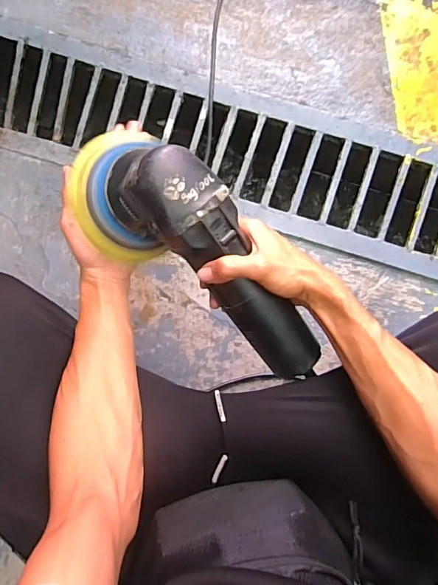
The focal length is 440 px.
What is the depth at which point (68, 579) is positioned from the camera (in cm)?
28.5

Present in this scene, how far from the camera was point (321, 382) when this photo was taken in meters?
0.478

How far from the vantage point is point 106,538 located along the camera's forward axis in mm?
337

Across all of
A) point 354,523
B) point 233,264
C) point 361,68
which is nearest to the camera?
point 233,264

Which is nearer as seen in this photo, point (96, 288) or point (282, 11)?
point (96, 288)

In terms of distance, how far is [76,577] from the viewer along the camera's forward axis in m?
0.290

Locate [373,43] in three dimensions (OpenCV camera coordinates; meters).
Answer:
(0.281, -0.451, 0.809)

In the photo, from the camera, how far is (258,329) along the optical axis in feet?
1.532

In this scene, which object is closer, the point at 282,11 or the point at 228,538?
the point at 228,538

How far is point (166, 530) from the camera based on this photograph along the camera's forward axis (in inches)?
17.80

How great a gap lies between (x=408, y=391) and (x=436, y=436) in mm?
41

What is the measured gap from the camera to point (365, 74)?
804mm

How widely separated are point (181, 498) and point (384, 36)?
32.97 inches

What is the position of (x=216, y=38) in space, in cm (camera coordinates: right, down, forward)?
(-0.5, -47.0, 82.4)

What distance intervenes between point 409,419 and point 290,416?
135 mm

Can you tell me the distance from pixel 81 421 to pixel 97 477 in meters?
0.054

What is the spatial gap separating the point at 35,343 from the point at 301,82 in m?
0.654

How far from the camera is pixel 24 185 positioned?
83.8 centimetres

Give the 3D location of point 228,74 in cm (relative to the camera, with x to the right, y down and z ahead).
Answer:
(1.8, -39.9, 81.7)

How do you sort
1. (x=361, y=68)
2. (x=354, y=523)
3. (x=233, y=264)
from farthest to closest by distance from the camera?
(x=361, y=68), (x=354, y=523), (x=233, y=264)

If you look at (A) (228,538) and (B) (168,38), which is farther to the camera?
(B) (168,38)

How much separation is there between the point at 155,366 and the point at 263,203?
0.350 m

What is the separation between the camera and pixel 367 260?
796 mm
